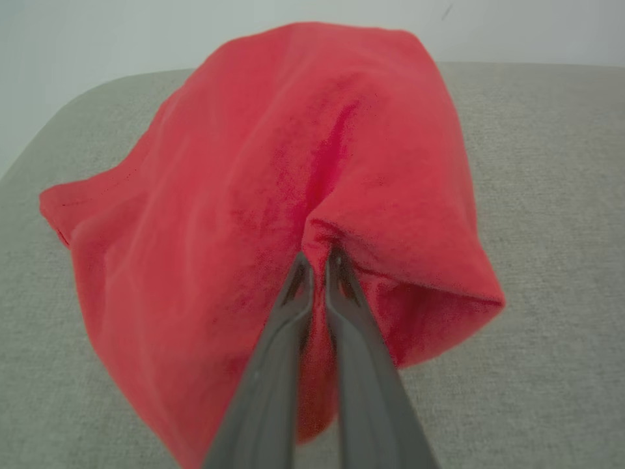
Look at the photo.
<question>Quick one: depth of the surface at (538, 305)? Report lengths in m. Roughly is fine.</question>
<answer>Depth: 0.15 m.</answer>
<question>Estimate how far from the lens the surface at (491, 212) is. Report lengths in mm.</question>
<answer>I'd say 174 mm.</answer>
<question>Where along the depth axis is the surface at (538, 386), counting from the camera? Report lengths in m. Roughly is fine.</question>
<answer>Close to 0.13 m.</answer>
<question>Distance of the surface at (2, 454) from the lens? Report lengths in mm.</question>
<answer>122 mm, roughly.</answer>
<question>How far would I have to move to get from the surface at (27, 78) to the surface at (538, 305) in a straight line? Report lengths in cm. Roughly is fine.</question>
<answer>Around 60 cm.</answer>
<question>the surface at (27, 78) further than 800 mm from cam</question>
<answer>No.</answer>
